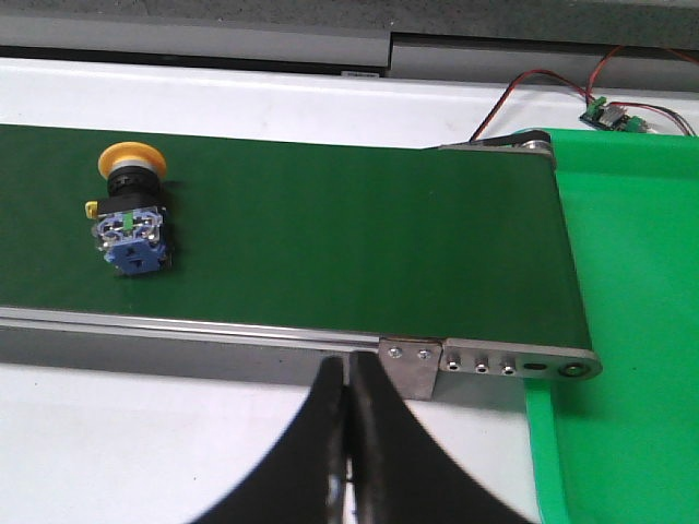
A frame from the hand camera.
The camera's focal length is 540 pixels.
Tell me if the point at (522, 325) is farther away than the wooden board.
No wooden board in view, so I can't say.
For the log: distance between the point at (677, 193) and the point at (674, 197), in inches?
~0.2 inches
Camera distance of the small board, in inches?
19.4 inches from the camera.
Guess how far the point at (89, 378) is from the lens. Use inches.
Close to 13.4 inches.
